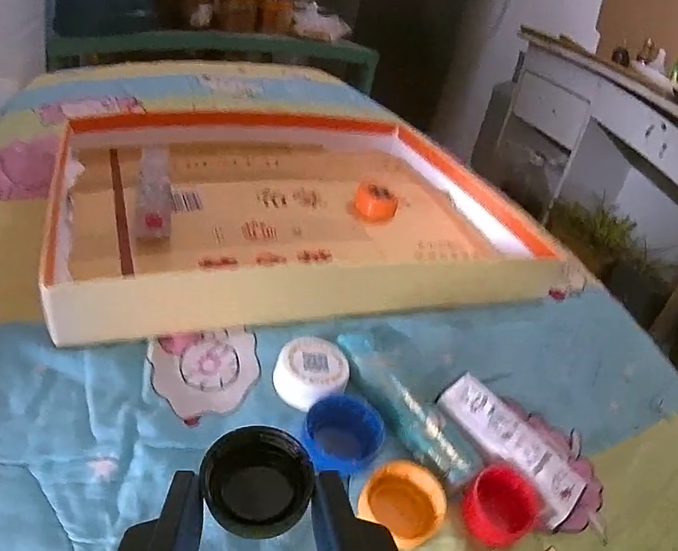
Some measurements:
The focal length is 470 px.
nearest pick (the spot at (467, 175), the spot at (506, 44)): spot at (467, 175)
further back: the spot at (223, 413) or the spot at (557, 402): spot at (557, 402)
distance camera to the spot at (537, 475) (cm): 16.9
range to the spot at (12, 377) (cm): 15.2
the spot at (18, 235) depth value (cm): 22.9
